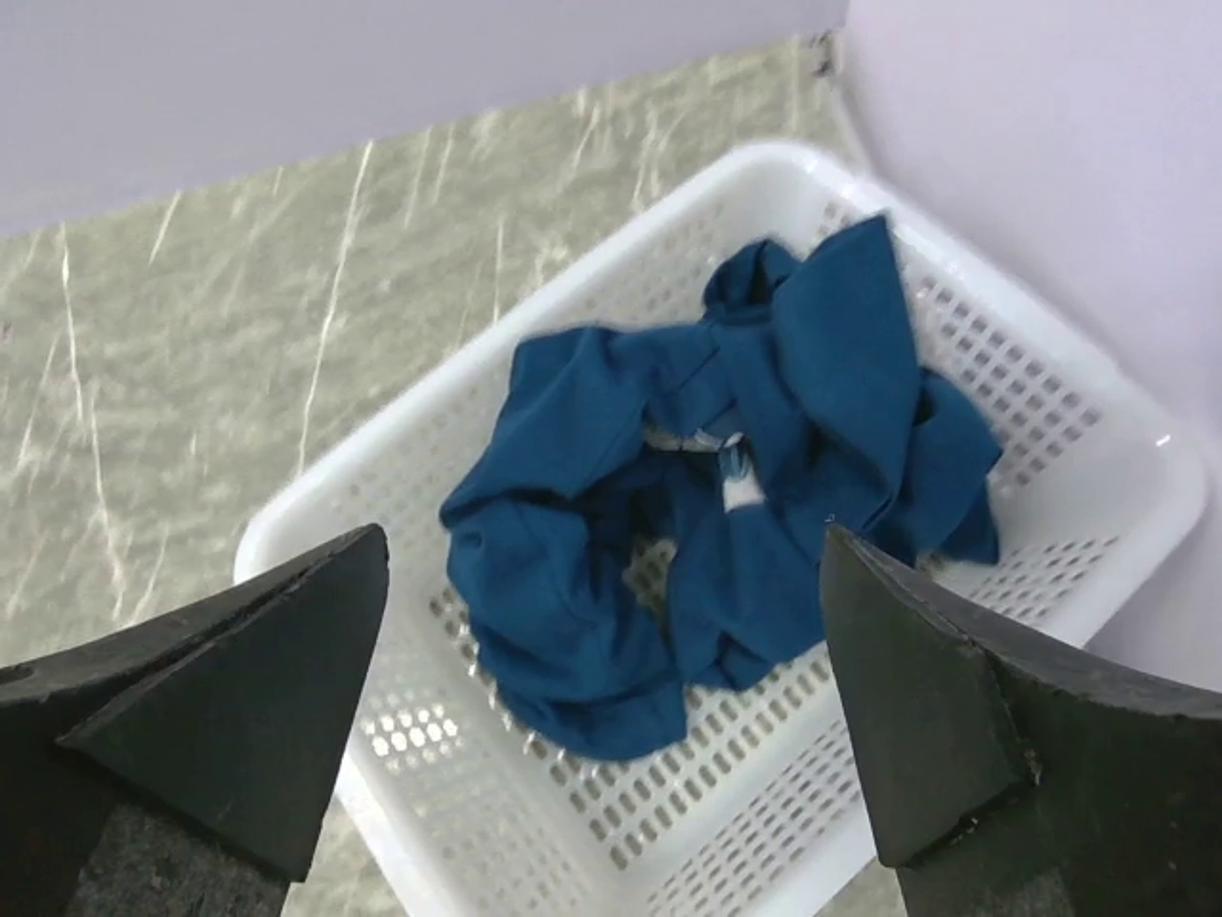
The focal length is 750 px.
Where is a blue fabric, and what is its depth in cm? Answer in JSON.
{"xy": [728, 434], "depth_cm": 33.7}
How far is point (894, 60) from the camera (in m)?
0.472
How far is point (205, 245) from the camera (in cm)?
53.6
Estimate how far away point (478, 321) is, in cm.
48.5
